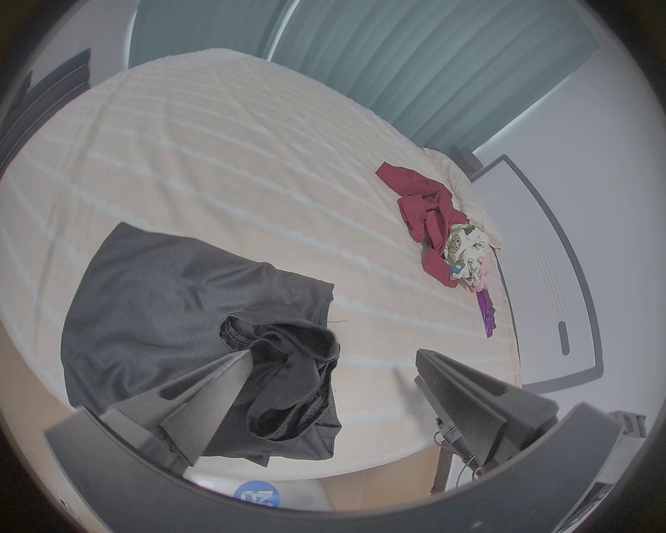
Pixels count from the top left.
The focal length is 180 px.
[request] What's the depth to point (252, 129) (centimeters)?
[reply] 31.0 centimeters
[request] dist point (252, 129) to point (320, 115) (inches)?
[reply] 11.9 inches
